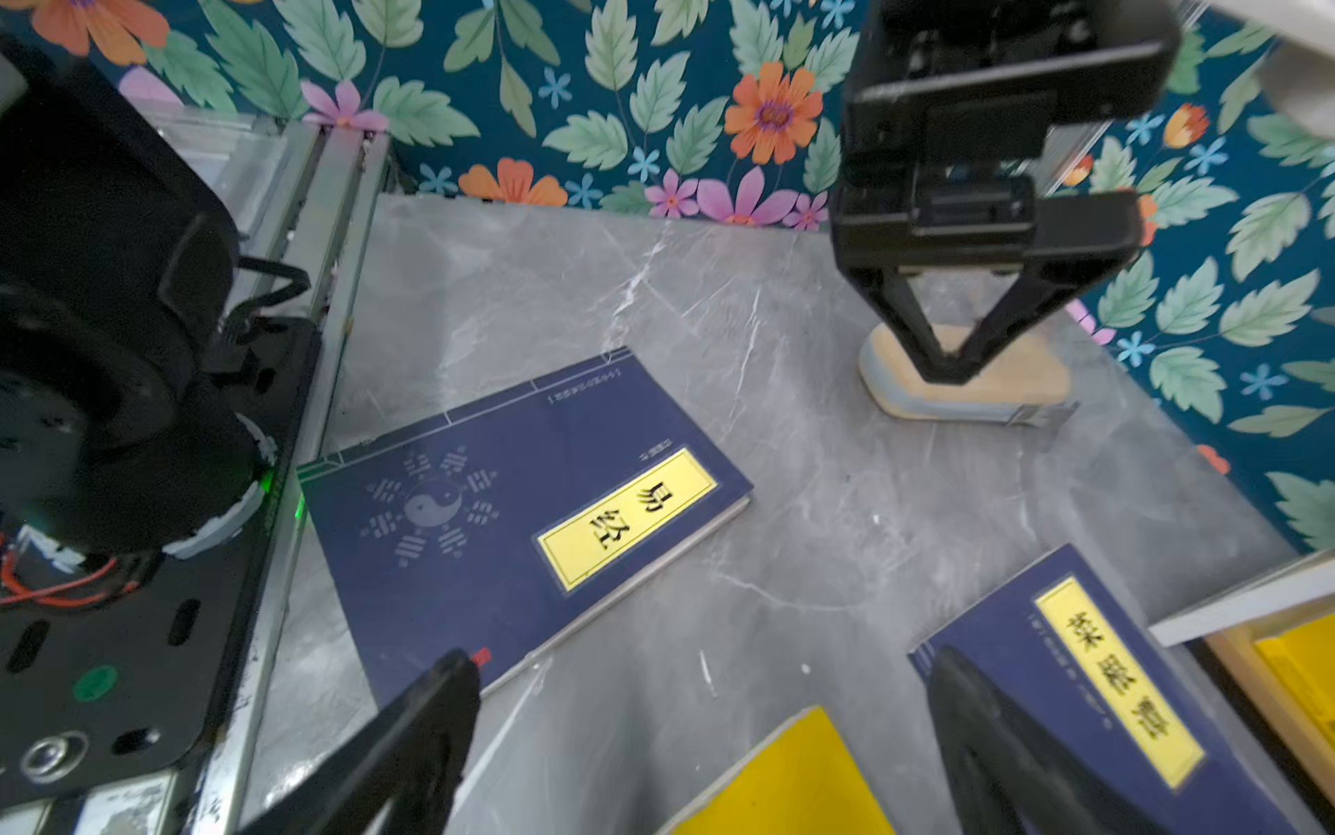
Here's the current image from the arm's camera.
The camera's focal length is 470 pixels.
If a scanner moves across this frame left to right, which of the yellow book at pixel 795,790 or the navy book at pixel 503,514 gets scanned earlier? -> The navy book.
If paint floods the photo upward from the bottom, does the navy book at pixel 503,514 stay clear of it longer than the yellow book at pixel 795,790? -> Yes.
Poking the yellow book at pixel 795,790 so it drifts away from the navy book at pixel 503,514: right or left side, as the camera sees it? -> Left.
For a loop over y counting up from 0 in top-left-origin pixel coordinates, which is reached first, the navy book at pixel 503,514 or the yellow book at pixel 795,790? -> The navy book.
